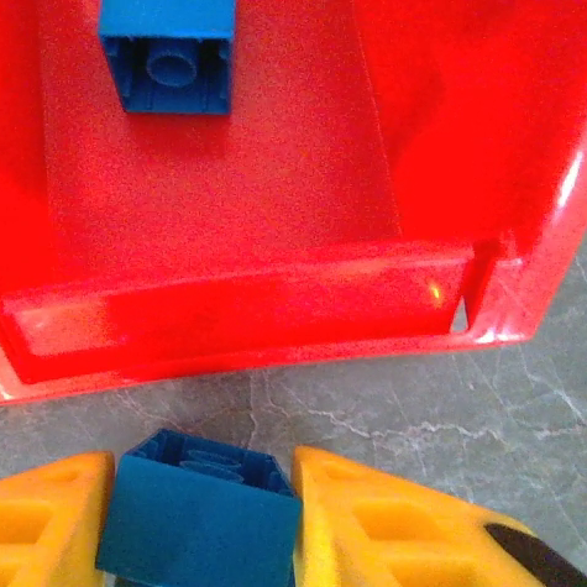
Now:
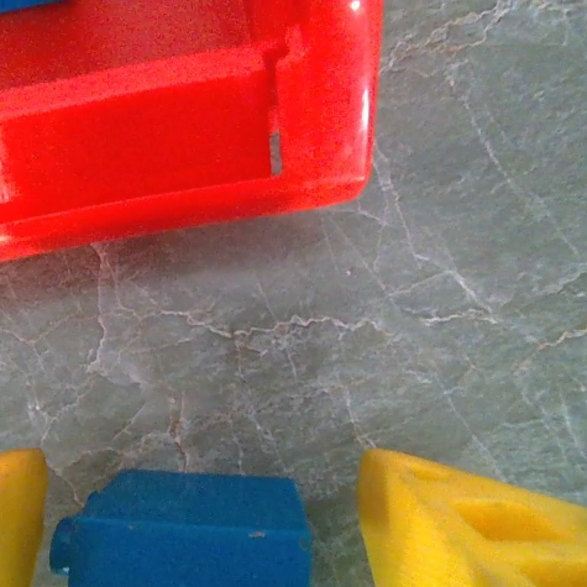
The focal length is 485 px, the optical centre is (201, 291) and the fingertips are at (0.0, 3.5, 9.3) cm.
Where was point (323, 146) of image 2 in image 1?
[507, 315]
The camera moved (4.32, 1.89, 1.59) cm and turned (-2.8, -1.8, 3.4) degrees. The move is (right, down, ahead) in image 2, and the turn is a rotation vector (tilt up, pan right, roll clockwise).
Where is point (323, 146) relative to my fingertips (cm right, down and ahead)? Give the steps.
Match in image 1: (507, 315)
Lens distortion: small
With the camera's turn undone = (507, 315) rotated by (2.8, 1.8, -3.4) degrees = (529, 273)
Shift in x = 529 - 323 = 206 px
Pixels from centre = 529 - 201 = 328 px
Depth = (focal length * move right - pixels from centre * move ahead) / shift = (485 * 4.32 - 328 * 1.59) / 206 = (2095.2 - 521.52) / 206 = 1573.68 / 206 = 7.6 cm
Right of the camera = (x - centre x) * depth / focal length = (323 - 201) * 7.6 / 485 = 1.9 cm
Down from the camera = (y - centre y) * depth / focal length = (146 - 291) * 7.6 / 485 = -2.3 cm
Offset = (right, down, depth) - fingertips = (1.9, -2.3, 7.6) - (0.0, 3.5, 9.3) = (1.9, -5.8, -1.7) cm
Between the fingers? no
